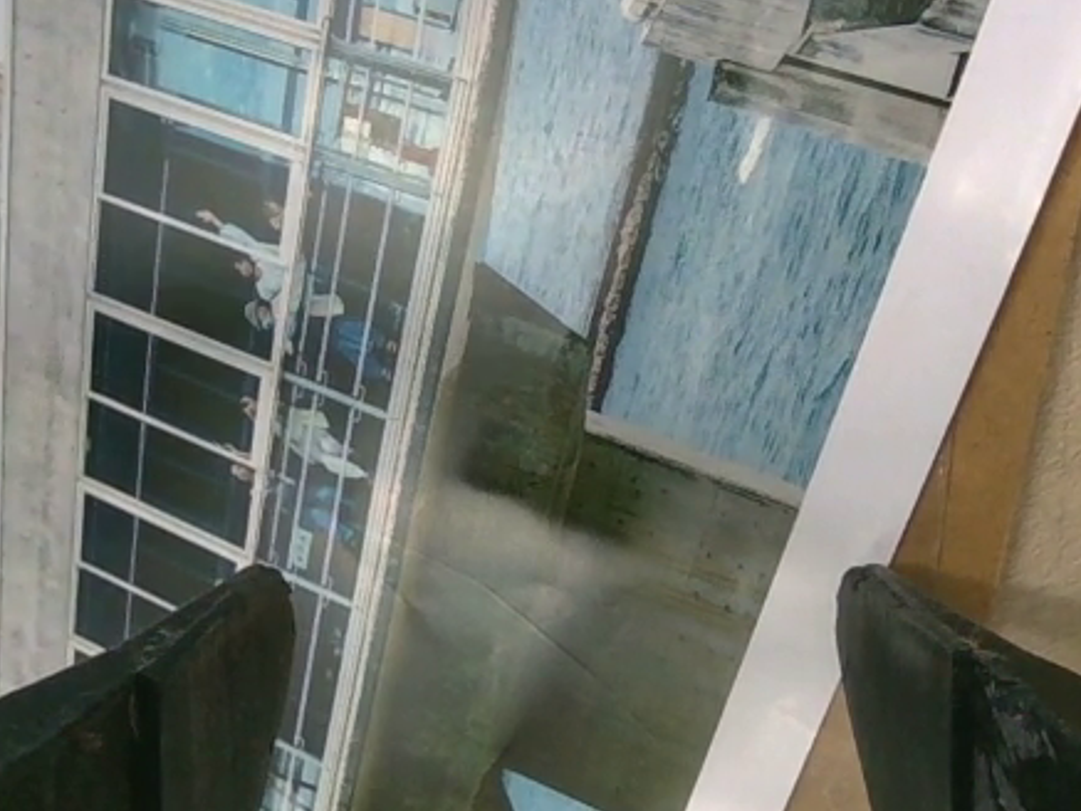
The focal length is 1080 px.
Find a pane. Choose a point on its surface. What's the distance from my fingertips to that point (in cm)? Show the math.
Where the fingertips would meet: pixel (564, 588), depth ~ 15.0 cm
Pane: pixel (196, 58), depth ~ 16.0 cm
Forward = object depth - fingertip depth = 16.0 - 15.0 = 1.0 cm
Right of the fingertips ~ -5.5 cm
Down from the fingertips ~ -7.8 cm
Distance = sqrt(forward**2 + right**2 + down**2) = sqrt(1.0**2 + (-5.5)**2 + (-7.8)**2) = 9.6 cm
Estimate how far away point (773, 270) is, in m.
0.141
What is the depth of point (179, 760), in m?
0.106
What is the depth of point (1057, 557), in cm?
14.4
